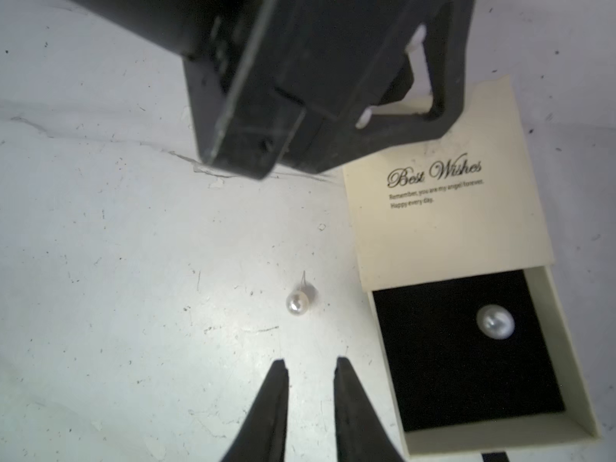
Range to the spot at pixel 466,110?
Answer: Roughly 11.6 centimetres.
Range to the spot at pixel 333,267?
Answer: Roughly 15.8 centimetres.
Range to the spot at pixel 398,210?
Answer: Roughly 11.8 centimetres.
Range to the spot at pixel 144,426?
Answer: Roughly 17.2 centimetres.
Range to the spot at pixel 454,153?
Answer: Roughly 11.6 centimetres.
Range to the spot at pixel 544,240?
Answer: Roughly 10.8 centimetres.
